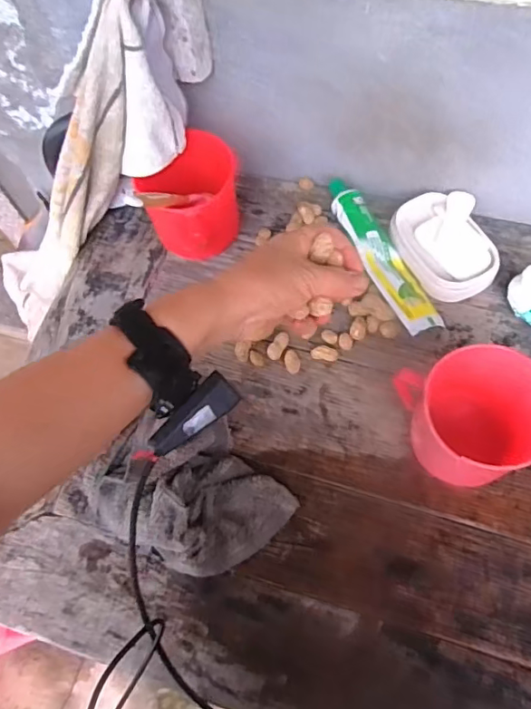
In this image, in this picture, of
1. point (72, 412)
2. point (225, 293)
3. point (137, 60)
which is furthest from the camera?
point (137, 60)

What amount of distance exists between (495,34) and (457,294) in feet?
0.737

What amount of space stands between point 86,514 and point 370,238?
1.248 ft

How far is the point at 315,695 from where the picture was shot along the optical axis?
0.419 m

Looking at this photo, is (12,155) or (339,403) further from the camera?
(12,155)

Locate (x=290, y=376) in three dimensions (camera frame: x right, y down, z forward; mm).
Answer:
(24, 22, 528)

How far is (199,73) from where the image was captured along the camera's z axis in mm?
514

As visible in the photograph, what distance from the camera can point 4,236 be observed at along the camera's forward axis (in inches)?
38.54

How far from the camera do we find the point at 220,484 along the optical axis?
1.549 ft

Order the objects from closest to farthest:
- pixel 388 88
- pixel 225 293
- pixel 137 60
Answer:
1. pixel 225 293
2. pixel 137 60
3. pixel 388 88

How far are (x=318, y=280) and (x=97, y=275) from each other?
289mm

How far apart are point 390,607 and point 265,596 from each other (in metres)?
0.102

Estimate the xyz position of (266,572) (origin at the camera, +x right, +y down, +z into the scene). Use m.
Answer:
(0.001, 0.184, 0.457)

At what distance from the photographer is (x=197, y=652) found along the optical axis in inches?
17.19

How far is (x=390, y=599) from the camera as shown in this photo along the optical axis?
17.36 inches

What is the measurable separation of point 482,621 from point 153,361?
332 mm

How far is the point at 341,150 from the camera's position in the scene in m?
0.577

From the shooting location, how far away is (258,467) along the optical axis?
0.494m

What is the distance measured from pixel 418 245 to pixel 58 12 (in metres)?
0.425

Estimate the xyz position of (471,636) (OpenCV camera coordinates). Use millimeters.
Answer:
(163, 223, 428)

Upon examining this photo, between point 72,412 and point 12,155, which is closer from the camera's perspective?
point 72,412

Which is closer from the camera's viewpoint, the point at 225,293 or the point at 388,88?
the point at 225,293

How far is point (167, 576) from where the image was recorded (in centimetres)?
46.1
